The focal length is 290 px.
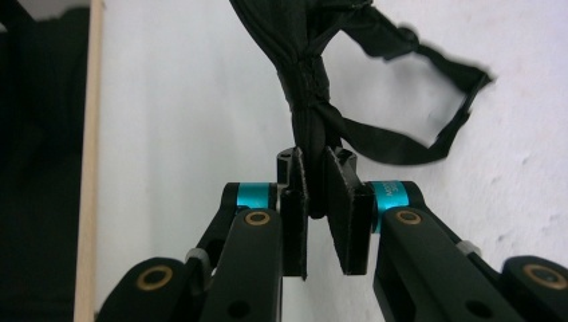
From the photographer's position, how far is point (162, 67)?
182mm

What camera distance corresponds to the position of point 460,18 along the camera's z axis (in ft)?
0.58

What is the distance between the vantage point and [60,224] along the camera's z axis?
11.55 inches

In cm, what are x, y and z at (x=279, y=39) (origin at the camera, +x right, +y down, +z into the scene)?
(-0.2, -4.0, 9.6)

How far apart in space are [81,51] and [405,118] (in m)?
0.40

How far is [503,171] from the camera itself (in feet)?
0.48

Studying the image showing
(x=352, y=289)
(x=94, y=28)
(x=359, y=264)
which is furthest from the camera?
(x=94, y=28)

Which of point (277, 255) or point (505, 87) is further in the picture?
point (505, 87)

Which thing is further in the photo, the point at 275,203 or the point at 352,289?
the point at 352,289

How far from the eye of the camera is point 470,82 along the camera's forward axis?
16.2cm

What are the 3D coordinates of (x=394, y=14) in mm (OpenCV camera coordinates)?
(69, -92, 183)

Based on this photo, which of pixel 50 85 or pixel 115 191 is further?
pixel 50 85

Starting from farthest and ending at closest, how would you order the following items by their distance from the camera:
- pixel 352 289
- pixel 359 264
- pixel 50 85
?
pixel 50 85 > pixel 352 289 > pixel 359 264

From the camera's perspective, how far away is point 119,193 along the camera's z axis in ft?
0.51

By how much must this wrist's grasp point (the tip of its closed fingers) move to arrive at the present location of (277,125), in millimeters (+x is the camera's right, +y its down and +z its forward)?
(-12, -26, 50)

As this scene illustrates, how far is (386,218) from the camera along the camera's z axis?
2.72 inches

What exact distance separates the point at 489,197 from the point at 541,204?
0.02m

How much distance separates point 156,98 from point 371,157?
129 mm

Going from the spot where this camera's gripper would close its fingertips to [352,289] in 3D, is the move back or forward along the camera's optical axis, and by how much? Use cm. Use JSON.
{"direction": "forward", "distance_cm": 2.0}

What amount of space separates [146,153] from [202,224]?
2.11 inches

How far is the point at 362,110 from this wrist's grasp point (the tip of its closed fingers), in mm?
69

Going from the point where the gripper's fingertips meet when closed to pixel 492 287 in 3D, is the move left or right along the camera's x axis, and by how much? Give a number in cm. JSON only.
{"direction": "right", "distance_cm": 2.6}

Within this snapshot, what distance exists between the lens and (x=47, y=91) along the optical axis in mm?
346

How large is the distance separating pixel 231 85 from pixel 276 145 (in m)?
0.05

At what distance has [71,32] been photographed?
37.0 cm

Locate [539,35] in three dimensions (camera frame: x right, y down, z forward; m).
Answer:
(0.149, -0.073, 0.170)

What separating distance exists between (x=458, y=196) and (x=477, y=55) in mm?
87
